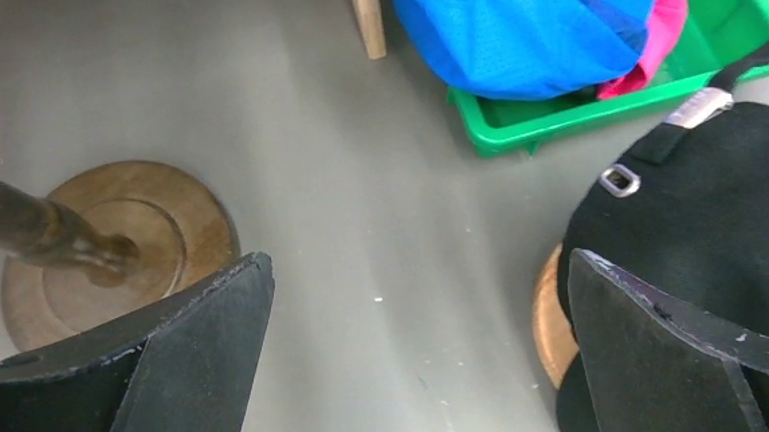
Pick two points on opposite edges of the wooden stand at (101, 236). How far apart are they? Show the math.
True span ≈ 14.4 cm
Endpoints: (6, 268), (215, 199)
Apparent span = √((215 - 6)² + (268 - 199)²) = 220 px
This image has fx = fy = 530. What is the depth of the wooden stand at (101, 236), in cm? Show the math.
Depth = focal length × true span / apparent span = 530 × 14.4 / 220 = 34.7 cm
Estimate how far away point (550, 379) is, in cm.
34.9
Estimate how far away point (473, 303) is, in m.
0.366
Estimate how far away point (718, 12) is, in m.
0.416
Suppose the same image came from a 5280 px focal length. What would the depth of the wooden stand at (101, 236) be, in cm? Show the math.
Depth = focal length × true span / apparent span = 5280 × 14.4 / 220 = 345.6 cm
